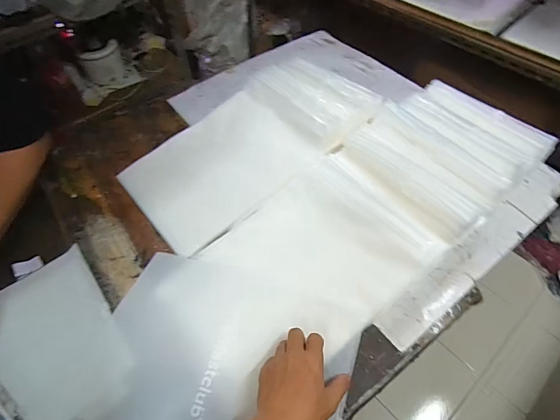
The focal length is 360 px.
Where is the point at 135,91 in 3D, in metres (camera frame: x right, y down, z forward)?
(-0.604, -0.498, 1.523)

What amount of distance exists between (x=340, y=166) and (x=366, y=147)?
0.190 feet

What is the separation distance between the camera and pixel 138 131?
773 millimetres

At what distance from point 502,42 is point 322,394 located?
3.961 ft

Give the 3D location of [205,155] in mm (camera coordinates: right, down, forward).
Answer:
(-147, -109, 720)

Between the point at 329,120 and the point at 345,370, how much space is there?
0.429 metres

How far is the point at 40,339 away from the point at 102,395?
0.437 feet

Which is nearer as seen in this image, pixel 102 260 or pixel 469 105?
pixel 102 260

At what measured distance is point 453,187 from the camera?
56.1 centimetres

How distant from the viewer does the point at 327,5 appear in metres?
2.299

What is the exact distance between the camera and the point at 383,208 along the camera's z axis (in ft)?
1.877

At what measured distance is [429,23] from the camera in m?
1.228

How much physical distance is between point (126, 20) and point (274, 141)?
1.808 m

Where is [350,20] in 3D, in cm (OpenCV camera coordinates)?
(45.0, -121.8, 233.4)

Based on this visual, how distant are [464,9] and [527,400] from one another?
1327 millimetres

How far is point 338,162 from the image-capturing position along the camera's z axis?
63.5cm

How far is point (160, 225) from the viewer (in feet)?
2.114

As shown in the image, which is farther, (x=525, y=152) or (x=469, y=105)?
(x=469, y=105)

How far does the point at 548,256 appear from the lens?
141.0 cm

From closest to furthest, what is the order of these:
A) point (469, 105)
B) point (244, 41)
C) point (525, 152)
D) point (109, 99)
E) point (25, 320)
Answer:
1. point (25, 320)
2. point (525, 152)
3. point (469, 105)
4. point (109, 99)
5. point (244, 41)

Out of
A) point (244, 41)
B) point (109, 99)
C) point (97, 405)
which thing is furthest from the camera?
point (244, 41)

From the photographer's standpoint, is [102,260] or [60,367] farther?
[102,260]

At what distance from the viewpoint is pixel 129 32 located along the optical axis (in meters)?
2.039
